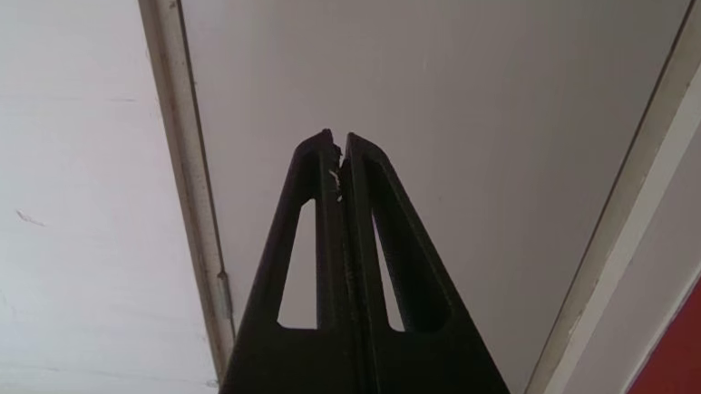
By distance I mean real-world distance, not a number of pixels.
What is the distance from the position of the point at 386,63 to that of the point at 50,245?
0.528 meters

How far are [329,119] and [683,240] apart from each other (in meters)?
0.399

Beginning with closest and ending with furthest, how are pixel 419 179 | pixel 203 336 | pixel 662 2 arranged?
pixel 662 2, pixel 419 179, pixel 203 336

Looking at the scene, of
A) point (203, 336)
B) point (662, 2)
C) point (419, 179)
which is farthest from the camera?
point (203, 336)

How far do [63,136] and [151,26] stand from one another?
7.47 inches

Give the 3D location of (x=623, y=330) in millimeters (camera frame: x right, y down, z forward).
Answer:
(336, 165, 778)

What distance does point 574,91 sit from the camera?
0.608m

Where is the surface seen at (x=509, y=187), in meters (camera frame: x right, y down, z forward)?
(0.176, -0.012, 0.689)

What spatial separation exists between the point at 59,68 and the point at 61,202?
20.5cm

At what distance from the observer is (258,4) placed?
0.566 m

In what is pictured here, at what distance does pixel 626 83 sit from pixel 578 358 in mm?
410

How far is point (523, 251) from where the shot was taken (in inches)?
29.53

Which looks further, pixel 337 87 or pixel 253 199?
pixel 253 199

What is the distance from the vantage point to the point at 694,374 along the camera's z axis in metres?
0.765

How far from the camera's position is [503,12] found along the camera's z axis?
55.9cm

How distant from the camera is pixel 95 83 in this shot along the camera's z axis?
0.607 meters

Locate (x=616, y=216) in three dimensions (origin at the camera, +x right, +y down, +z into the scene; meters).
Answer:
(0.294, 0.022, 0.695)

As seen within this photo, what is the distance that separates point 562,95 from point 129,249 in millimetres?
564

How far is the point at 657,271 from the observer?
702 millimetres

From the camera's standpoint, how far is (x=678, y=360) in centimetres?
79.3

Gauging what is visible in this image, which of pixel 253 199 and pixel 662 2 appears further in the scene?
pixel 253 199

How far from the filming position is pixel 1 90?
619 mm

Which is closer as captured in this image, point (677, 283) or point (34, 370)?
point (677, 283)
